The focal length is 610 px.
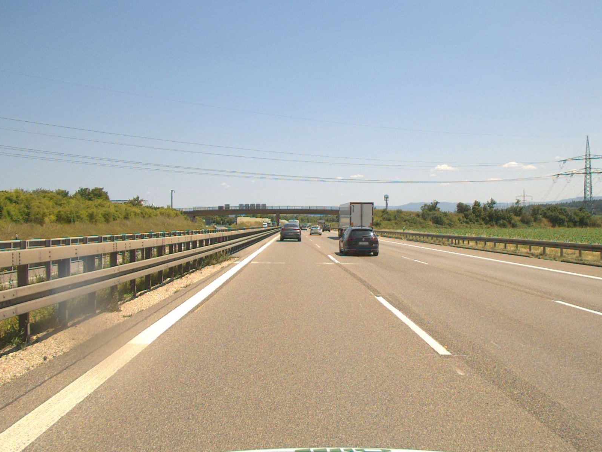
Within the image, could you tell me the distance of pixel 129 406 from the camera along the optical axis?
5.04 metres

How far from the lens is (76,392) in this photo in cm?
557

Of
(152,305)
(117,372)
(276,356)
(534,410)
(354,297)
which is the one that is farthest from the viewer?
(354,297)

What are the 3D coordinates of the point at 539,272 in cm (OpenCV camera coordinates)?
(771, 145, 1954)

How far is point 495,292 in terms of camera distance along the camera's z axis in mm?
14001

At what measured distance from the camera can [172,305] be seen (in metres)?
11.4

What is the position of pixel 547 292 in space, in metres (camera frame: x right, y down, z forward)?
(5.73, 1.47, 14.04)

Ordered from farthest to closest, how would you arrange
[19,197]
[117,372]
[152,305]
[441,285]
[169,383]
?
[19,197] → [441,285] → [152,305] → [117,372] → [169,383]

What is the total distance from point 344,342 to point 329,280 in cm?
877

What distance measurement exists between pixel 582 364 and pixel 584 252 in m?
23.4

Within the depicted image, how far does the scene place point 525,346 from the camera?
7673mm

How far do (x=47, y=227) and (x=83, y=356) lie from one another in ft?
238

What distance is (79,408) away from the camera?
505cm

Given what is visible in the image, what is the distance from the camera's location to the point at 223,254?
26.2 m

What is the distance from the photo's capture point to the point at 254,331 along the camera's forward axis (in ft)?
28.2

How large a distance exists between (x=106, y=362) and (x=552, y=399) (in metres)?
4.58

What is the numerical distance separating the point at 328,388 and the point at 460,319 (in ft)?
15.6

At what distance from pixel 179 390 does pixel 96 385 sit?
0.84 metres

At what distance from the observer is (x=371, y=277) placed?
57.3 ft

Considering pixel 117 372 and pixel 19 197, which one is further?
pixel 19 197

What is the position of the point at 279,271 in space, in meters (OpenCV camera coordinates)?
(-0.67, 1.39, 19.36)

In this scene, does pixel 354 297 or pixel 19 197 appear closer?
pixel 354 297

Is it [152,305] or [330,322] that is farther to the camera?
[152,305]
